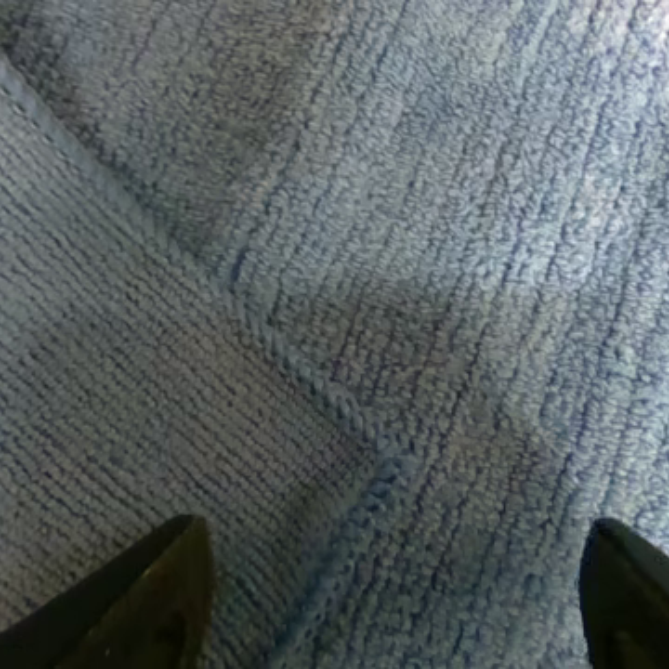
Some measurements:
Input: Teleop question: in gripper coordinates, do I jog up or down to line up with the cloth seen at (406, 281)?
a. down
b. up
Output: b. up
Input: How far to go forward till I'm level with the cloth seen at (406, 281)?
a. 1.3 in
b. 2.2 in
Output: a. 1.3 in
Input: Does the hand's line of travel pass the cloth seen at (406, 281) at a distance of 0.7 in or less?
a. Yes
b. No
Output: b. No
